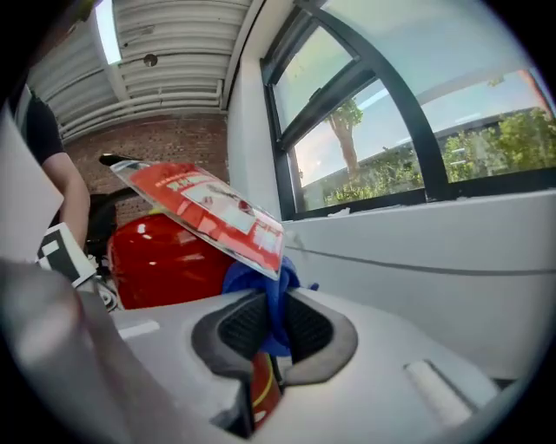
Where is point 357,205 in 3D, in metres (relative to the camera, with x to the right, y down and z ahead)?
(0.346, -0.073, 0.526)

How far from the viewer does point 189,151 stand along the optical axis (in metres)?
1.708

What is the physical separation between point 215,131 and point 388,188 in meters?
2.560

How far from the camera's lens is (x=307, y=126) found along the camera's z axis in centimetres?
76.9

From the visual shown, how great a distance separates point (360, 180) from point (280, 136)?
31.87 inches

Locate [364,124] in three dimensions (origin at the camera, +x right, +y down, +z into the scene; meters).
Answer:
(0.417, -0.475, 0.485)

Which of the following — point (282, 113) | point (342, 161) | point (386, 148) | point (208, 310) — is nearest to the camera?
point (208, 310)

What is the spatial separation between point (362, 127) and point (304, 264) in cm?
69.5

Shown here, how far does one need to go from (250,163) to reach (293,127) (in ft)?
1.399

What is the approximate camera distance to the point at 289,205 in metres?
1.070

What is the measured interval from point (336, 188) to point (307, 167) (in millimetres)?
313

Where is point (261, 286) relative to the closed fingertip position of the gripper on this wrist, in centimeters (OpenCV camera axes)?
(-0.7, -0.1, -0.8)

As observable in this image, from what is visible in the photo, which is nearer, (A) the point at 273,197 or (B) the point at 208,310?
(B) the point at 208,310

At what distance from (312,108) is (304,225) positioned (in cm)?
76.2

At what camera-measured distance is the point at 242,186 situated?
1113mm

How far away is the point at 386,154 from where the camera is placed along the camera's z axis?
43.4cm

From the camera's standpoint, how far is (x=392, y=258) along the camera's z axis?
7.23 inches

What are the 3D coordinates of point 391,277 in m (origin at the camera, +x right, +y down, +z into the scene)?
(0.204, 0.101, 0.184)

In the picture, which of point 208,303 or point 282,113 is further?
point 282,113

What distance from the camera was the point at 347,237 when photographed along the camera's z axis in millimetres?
269

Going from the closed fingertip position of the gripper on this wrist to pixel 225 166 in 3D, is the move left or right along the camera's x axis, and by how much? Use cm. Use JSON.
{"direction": "left", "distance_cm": 86.1}

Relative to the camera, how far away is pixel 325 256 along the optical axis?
0.338m

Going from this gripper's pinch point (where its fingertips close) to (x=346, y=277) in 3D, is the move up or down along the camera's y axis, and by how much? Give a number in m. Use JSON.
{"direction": "down", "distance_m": 0.080}

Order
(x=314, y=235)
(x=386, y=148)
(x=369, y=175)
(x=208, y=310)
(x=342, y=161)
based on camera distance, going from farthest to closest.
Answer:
(x=342, y=161), (x=369, y=175), (x=386, y=148), (x=314, y=235), (x=208, y=310)

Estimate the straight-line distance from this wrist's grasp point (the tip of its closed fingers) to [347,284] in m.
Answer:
0.259

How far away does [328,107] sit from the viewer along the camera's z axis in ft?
1.932

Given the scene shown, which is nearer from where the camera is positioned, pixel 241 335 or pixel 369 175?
pixel 241 335
